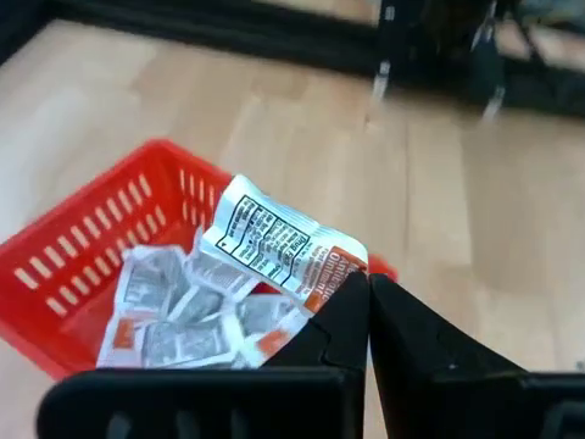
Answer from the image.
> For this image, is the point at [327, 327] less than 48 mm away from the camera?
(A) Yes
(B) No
(B) No
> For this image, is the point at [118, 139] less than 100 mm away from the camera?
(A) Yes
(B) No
(B) No
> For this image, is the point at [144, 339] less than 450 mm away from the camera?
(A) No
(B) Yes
(B) Yes
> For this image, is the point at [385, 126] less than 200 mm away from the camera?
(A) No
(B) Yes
(A) No
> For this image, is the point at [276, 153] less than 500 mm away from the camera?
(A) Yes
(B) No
(A) Yes
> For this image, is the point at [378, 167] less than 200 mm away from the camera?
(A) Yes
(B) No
(B) No
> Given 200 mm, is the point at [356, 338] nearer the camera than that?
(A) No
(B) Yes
(B) Yes
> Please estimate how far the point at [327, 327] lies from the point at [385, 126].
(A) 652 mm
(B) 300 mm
(B) 300 mm
